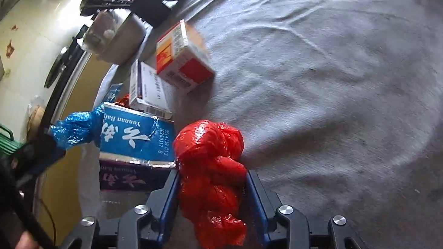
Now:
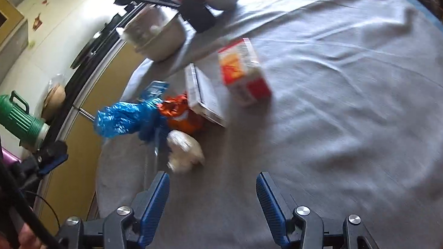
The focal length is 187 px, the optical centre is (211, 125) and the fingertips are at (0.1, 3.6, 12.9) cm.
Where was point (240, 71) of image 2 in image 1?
[170, 55]
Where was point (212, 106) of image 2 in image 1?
[154, 99]
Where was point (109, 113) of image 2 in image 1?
[62, 125]
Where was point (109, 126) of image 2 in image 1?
[62, 139]
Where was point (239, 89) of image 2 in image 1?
[173, 75]
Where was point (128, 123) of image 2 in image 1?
[82, 132]
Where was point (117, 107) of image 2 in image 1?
[69, 119]
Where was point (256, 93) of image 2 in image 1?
[193, 76]
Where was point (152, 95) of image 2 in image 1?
[108, 99]
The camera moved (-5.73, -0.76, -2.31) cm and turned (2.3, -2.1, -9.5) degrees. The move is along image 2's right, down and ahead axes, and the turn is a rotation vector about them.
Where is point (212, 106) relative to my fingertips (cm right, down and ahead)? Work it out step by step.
Same point in image 1: (154, 99)
Lens distortion: small
Corrected for the turn = (154, 99) rotated by (-2.3, 2.1, 9.5) degrees = (166, 98)
Disparity in x = 166 − 212 = -46 px
Pixels from centre = 166 − 211 = -45 px
Depth = (focal length × move right − pixels from centre × move ahead) / disparity = (187 × (-5.73) − (-45) × (-2.31)) / (-46) = (-1071.51 − 103.95) / (-46) = -1175.46 / (-46) = 25.6 cm
Right of the camera = (x − centre x) × depth / focal length = (212 − 211) × 25.6 / 187 = 0.1 cm
Down from the camera = (y − centre y) × depth / focal length = (106 − 125) × 25.6 / 187 = -2.6 cm
Offset = (right, down, depth) − fingertips = (0.1, -2.6, 25.6) − (0.1, 3.6, 12.9) = (0.0, -6.2, 12.7) cm
Between the fingers? no
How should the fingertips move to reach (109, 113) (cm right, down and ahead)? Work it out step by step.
Same point in image 1: (62, 125)
Lens distortion: too large to triangulate
Depth ≈ 22.8 cm
Right of the camera ≈ -13.9 cm
Down from the camera ≈ -1.8 cm
Offset = (right, down, depth) − fingertips = (-13.9, -1.8, 22.8) − (0.1, 3.6, 12.9) = (-14.0, -5.4, 9.9) cm
Between the fingers? no
